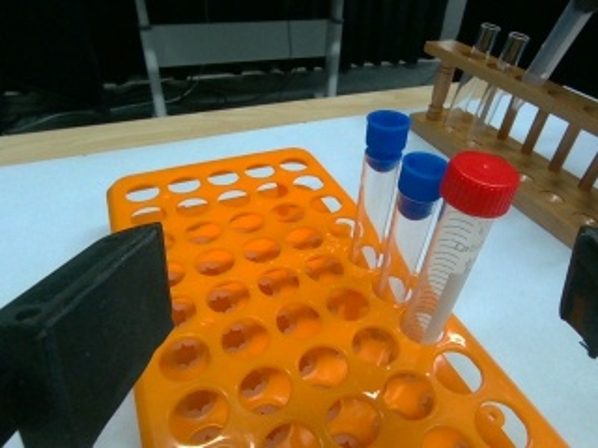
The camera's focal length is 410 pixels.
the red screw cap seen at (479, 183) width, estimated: 1.9 cm
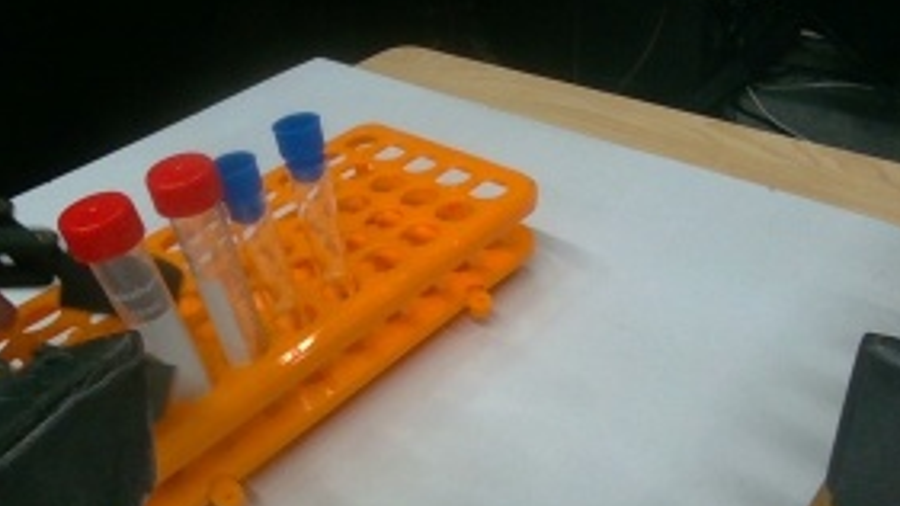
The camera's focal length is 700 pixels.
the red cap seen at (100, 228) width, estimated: 1.9 cm
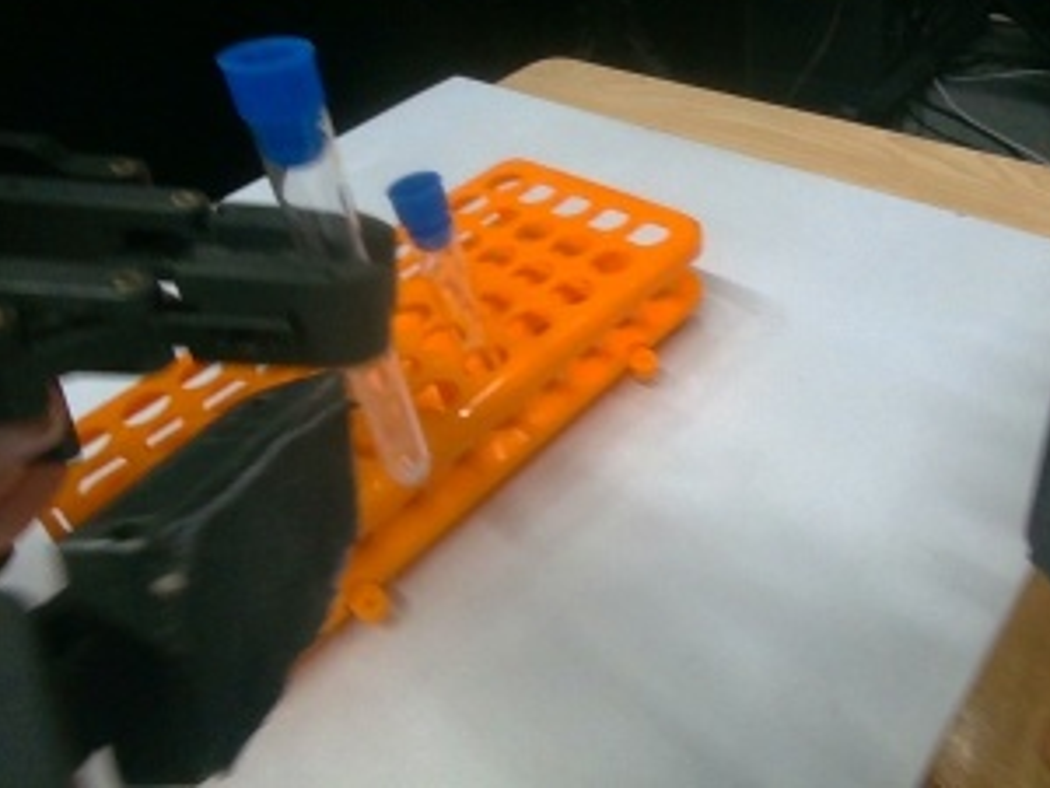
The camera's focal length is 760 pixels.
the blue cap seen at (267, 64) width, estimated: 1.5 cm
